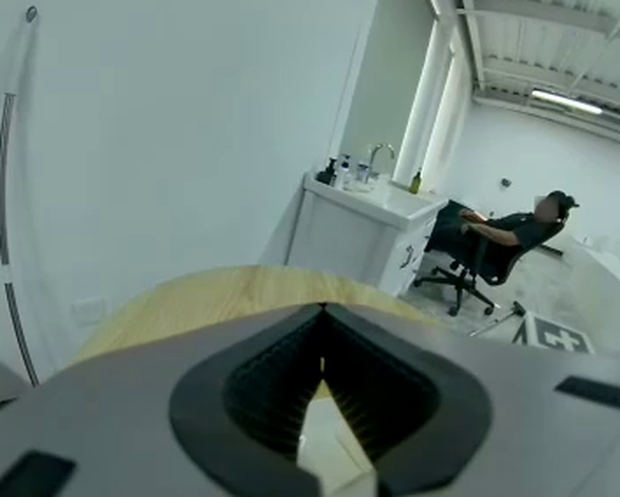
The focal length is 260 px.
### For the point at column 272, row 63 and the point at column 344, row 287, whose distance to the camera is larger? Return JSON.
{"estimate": "point at column 272, row 63"}

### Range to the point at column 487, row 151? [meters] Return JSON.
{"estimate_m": 3.87}

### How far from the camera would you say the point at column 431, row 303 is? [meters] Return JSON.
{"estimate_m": 1.97}

